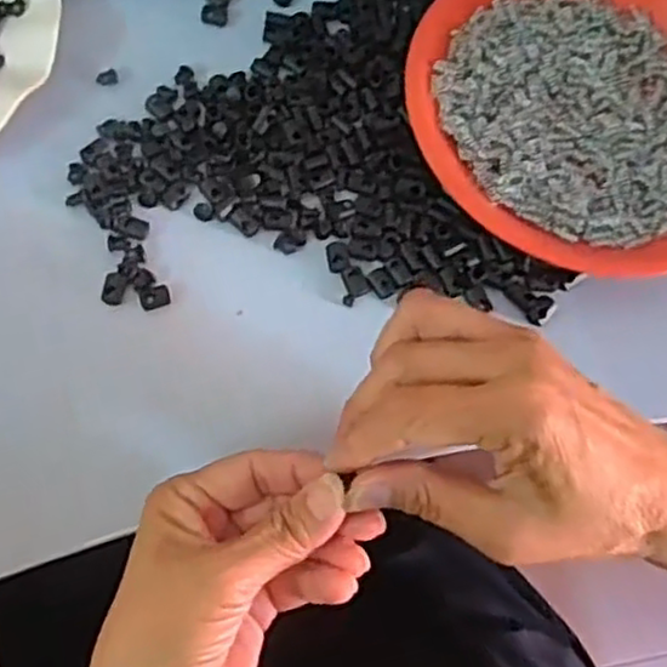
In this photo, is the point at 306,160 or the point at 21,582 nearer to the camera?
the point at 306,160

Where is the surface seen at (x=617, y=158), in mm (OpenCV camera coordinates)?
(150, -96, 451)

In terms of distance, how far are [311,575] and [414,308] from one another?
0.112 meters

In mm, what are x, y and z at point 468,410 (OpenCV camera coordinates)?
(45, 25, 292)

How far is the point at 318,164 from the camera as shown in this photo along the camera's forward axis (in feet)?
1.407

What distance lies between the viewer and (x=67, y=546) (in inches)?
13.87

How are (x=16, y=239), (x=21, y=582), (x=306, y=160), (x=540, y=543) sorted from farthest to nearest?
(x=21, y=582) → (x=306, y=160) → (x=16, y=239) → (x=540, y=543)

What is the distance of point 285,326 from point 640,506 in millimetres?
177

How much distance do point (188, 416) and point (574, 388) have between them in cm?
17.6

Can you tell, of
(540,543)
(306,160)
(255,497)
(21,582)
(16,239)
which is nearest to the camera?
(540,543)

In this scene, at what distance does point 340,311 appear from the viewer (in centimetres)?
41.3

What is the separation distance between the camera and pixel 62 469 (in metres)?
0.363

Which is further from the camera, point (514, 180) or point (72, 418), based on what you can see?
point (514, 180)

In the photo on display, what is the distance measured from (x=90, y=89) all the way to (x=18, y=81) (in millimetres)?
38

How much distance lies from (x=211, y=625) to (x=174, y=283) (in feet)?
0.556

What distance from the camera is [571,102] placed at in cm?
45.7

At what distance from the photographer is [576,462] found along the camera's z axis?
29.4 centimetres

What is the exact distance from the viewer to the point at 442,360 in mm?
312

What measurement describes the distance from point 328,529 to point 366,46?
0.273 m

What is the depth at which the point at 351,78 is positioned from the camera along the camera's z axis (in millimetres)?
444

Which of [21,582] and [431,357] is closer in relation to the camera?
[431,357]

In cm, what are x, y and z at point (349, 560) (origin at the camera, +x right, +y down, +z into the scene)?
(0.4, 8.4, 31.6)

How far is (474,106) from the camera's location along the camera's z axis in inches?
17.49
